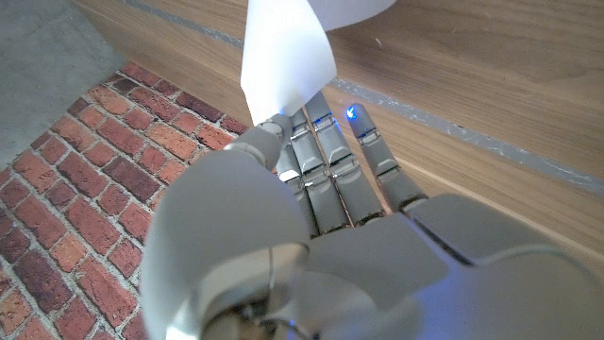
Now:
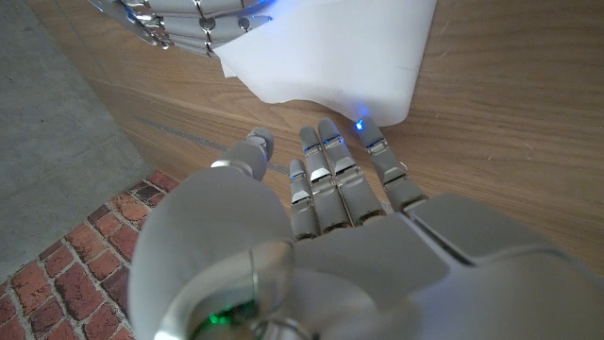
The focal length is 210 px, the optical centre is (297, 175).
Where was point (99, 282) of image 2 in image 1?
[100, 169]
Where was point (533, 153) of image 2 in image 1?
[487, 24]
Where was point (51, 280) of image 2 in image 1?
[53, 167]
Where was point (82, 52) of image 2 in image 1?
out of view
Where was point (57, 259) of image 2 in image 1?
[50, 148]
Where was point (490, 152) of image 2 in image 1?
[452, 24]
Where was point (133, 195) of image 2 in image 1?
[110, 88]
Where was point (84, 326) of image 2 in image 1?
[98, 201]
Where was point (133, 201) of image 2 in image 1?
[112, 95]
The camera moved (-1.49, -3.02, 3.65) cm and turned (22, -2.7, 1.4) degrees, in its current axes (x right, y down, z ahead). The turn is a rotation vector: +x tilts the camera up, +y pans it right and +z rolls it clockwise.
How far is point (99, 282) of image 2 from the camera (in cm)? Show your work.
Same point in image 1: (100, 169)
Lens distortion: small, but non-square pixels can throw off triangulation
Estimated depth ≈ 54.6 cm
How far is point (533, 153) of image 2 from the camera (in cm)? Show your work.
Same point in image 1: (487, 24)
Lens distortion: small, but non-square pixels can throw off triangulation
Estimated depth ≈ 15.4 cm
